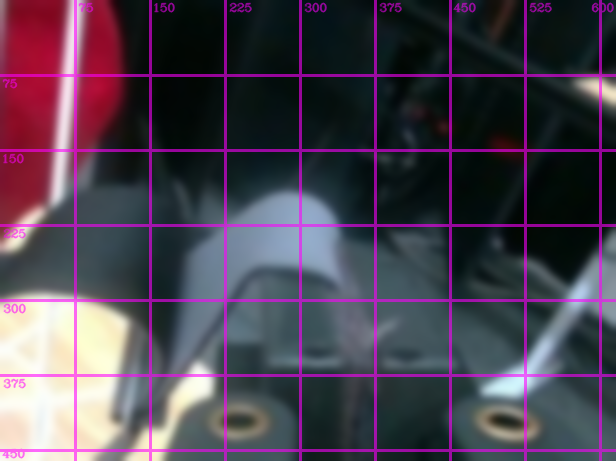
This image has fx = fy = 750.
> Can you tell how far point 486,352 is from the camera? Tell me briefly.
In camera coordinates, point 486,352 has a depth of 187 cm.
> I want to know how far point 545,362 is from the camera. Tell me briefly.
From the lens, point 545,362 is about 177 cm away.
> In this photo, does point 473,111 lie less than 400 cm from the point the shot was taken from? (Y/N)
Y.
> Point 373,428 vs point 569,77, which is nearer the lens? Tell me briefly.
Of the two, point 373,428 and point 569,77, the one nearest the camera is point 373,428.
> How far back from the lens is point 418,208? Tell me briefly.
Along the camera's viewing axis, point 418,208 is 225 cm out.
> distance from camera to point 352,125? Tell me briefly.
Measured from the camera, point 352,125 is 165 cm away.
